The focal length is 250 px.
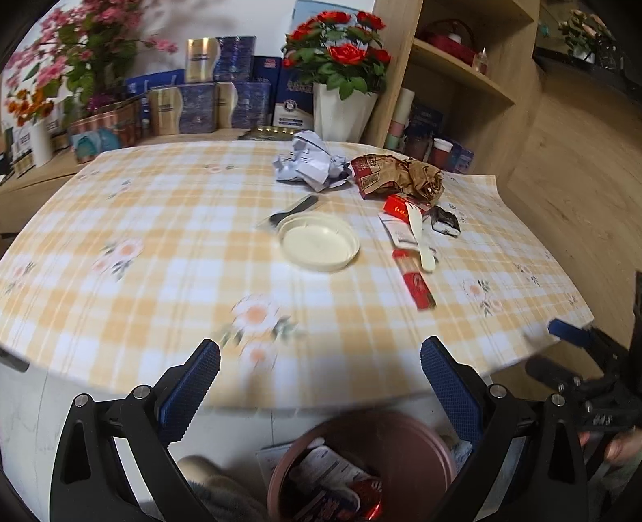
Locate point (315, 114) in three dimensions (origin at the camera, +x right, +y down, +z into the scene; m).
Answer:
(-0.013, -0.396, 0.592)

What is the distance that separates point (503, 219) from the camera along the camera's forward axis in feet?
1.712

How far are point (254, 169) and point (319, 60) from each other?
0.322 metres

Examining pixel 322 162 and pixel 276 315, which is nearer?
pixel 276 315

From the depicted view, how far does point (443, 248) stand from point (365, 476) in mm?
464

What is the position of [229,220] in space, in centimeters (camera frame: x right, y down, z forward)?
(-11.1, -5.0, 28.7)

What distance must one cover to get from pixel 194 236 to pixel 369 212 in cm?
24.3

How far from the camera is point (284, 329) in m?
0.195

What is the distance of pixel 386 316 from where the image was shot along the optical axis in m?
0.225

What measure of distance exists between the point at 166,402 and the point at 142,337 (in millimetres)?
137

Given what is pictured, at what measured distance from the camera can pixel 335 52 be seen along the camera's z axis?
1.292 feet

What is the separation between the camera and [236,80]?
0.587 metres

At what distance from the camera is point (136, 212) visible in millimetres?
267

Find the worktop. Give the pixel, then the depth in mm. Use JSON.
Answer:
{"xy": [158, 258], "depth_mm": 220}

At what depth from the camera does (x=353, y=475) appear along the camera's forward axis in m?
0.359

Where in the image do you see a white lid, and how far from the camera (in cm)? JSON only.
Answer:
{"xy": [318, 240], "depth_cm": 28.7}

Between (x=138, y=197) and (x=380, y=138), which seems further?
(x=380, y=138)

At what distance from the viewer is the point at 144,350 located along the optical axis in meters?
0.150

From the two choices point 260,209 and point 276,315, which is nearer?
point 276,315
